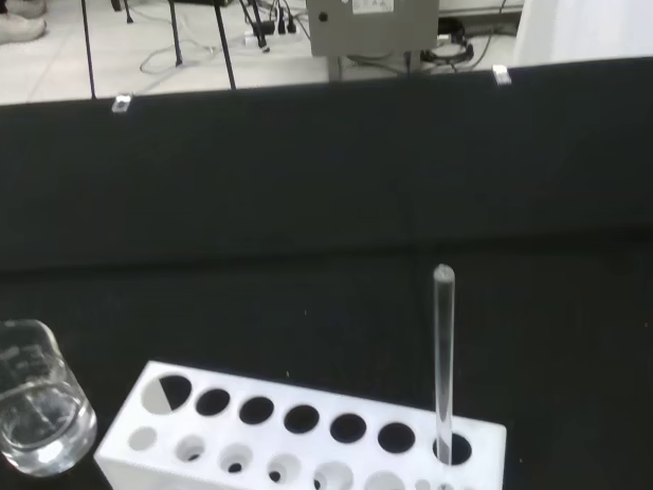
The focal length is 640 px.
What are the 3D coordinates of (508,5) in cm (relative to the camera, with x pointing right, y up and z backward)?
(72.4, 95.4, -258.5)

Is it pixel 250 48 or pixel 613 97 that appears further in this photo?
pixel 250 48

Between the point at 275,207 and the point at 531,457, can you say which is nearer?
the point at 531,457

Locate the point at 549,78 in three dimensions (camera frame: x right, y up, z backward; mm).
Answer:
(286, 213, -831)

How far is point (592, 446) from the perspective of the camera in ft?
1.49

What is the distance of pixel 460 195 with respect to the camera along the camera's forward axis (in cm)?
66.9

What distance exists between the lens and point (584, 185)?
0.67 meters

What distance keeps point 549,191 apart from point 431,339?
23.6 centimetres

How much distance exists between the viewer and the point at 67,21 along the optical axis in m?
2.96

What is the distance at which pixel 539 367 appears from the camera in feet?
1.66

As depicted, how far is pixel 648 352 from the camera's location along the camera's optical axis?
508 mm

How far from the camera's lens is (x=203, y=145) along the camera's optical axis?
2.543 ft

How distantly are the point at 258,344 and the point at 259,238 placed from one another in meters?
0.14

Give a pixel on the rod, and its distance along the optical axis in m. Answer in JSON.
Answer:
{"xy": [443, 359], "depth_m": 0.280}

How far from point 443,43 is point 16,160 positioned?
2.06 meters

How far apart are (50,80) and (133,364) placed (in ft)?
7.64

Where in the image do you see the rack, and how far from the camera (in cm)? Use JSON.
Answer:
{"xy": [308, 437], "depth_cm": 37.5}

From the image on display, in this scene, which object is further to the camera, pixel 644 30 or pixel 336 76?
pixel 336 76

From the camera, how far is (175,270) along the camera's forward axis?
617 mm
